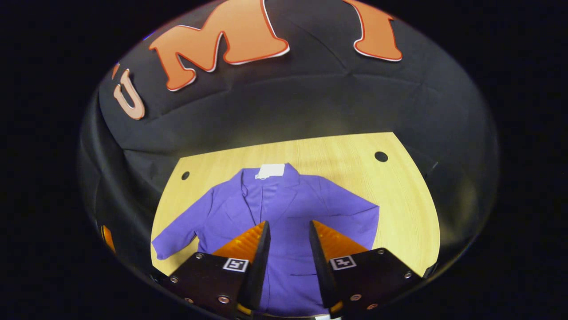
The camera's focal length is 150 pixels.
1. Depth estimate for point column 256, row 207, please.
Depth: 15.3 inches.
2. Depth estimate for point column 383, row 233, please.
Depth: 10.4 inches.
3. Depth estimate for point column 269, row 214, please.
Depth: 14.6 inches.
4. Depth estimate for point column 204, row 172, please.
Depth: 21.3 inches.
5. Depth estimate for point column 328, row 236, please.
Depth: 4.1 inches.
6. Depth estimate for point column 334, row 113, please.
Depth: 16.5 inches.
